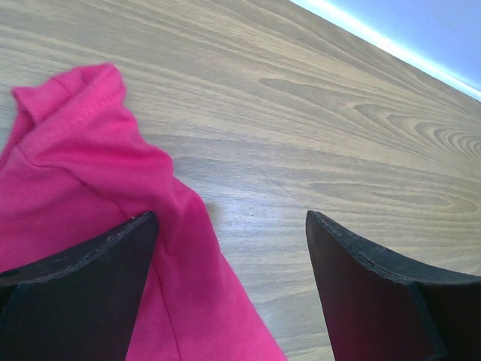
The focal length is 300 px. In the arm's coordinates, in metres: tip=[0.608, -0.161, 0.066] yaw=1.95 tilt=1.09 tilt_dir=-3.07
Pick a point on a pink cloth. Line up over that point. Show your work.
Pink cloth: at (80, 172)
Going straight down, the gripper lands at: (213, 217)
Offset right in the picture ≈ -0.068 m
Offset up in the picture ≈ 0.022 m
Picture right, in the arm's axes = (cos(yaw), sin(yaw)) = (cos(1.95), sin(1.95)) = (-0.370, 0.929)
Picture up, in the arm's axes = (-sin(yaw), cos(yaw)) = (-0.929, -0.370)
Move = offset right × picture right + offset up × picture up = -0.068 × (-0.370, 0.929) + 0.022 × (-0.929, -0.370) = (0.005, -0.071) m
New position = tip + move = (0.608, -0.161) + (0.005, -0.071) = (0.613, -0.232) m
Length of the move = √(0.005² + (-0.071)²) = 0.071 m
Already lined up (within 0.02 m)? 0.071 ≥ 0.02, so no
